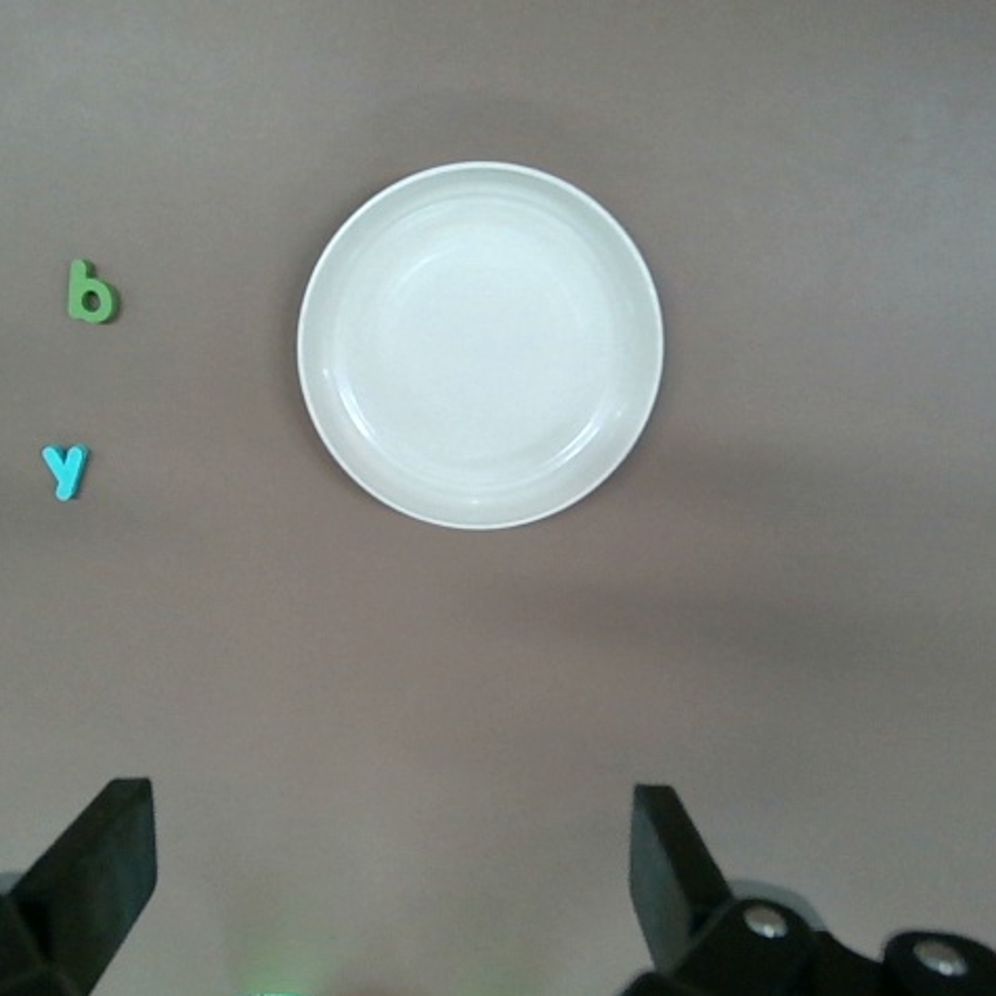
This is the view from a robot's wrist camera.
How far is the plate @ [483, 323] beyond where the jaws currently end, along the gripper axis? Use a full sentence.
In the gripper's forward direction, the gap from the tips to the plate @ [483, 323] measures 12.1 in.
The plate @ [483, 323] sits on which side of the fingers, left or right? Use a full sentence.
The lateral correction needed for the plate @ [483, 323] is to the right.
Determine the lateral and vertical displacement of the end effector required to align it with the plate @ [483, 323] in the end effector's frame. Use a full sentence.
The gripper should go 1.2 in to the right and 5.0 in up.
